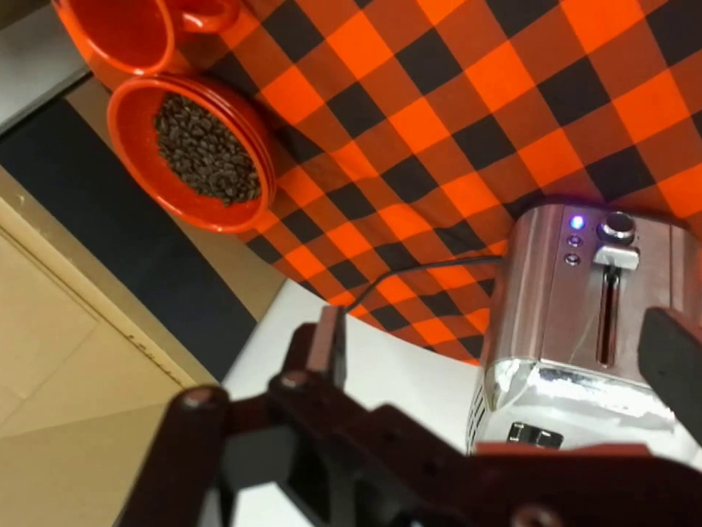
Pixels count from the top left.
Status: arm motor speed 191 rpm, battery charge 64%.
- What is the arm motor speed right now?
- The arm motor speed is 191 rpm.
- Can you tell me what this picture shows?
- A robot gripper is reaching over a table with a checkered cloth, a shiny metal toaster, a red mug and a stack of red bowls with dark beans in the top one.
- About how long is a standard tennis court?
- About 24 metres
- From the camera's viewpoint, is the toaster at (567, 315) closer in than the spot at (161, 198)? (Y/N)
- Y
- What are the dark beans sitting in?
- Bowl
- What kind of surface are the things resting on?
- A white table with a checkered cloth
